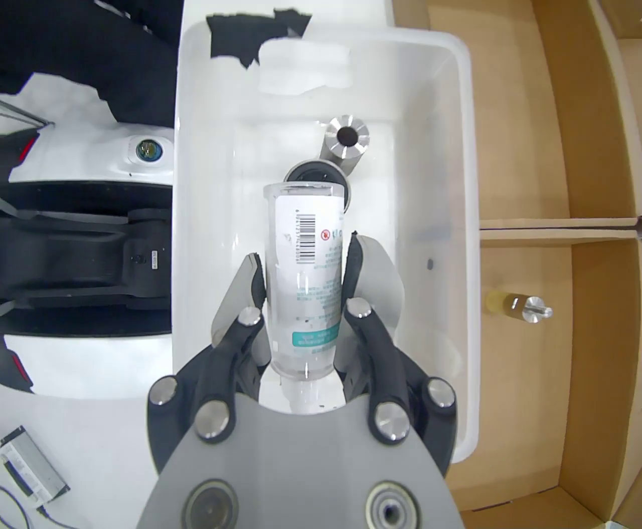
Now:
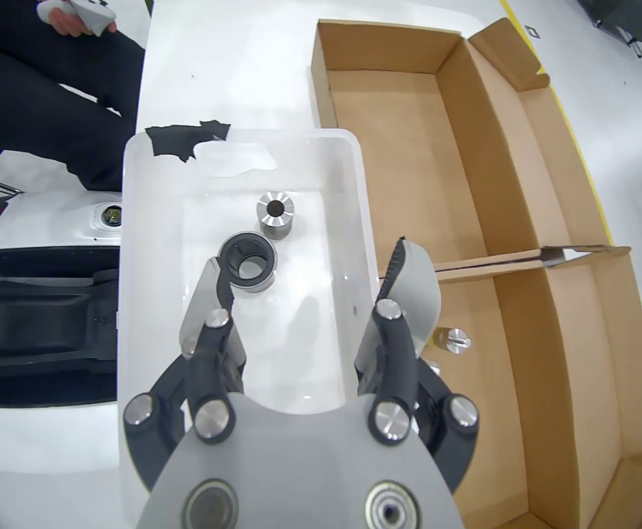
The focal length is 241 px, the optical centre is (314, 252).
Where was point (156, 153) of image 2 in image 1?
[214, 54]
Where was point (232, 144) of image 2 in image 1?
[306, 45]
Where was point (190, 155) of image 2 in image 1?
[254, 58]
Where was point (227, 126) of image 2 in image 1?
[307, 18]
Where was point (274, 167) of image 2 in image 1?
[348, 85]
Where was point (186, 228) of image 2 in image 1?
[237, 158]
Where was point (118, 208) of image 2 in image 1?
[153, 142]
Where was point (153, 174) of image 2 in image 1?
[208, 83]
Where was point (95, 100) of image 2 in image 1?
[128, 16]
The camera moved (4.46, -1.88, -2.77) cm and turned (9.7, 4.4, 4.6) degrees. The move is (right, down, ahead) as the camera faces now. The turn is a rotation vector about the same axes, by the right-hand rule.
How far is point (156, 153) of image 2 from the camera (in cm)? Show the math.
In image 1: (214, 54)
Lens distortion: too large to triangulate
Depth ≈ 20.8 cm
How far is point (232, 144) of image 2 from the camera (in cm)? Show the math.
In image 1: (306, 45)
Lens distortion: too large to triangulate
Depth ≈ 21.0 cm
